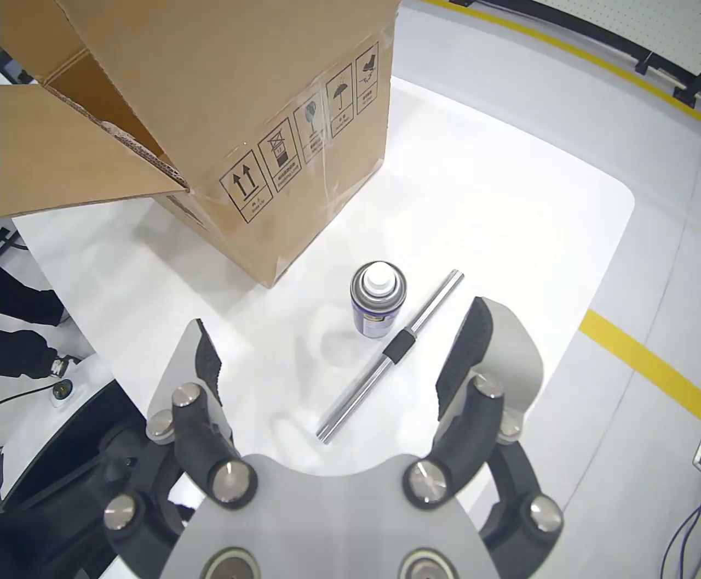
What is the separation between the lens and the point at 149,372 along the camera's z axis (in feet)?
0.972

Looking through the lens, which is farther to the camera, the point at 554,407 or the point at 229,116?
the point at 554,407

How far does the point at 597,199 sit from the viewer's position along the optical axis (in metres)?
0.307

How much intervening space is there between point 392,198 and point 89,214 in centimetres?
45.4

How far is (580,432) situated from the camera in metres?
0.717

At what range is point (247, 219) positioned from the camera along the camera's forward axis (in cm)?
21.9

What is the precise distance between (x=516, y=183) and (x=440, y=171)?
0.100 metres

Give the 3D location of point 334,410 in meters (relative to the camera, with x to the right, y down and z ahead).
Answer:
(-0.001, 0.114, 0.260)

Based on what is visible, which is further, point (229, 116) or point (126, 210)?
point (126, 210)

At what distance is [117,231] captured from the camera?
371 millimetres

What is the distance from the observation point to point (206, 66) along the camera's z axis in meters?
0.124

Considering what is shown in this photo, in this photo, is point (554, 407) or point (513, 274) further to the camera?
point (554, 407)

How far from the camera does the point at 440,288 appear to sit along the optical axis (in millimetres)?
280

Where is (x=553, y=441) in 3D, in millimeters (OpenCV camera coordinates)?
(632, 417, 717)

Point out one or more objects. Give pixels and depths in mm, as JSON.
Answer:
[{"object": "box", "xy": [262, 108], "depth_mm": 166}, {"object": "spray can", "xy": [378, 299], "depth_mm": 196}, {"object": "rod", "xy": [392, 354], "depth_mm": 257}, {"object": "worktop", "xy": [493, 192], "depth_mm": 325}]

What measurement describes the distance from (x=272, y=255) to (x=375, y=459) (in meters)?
0.221

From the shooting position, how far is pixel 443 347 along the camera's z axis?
0.270 meters

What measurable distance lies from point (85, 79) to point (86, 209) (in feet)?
0.632
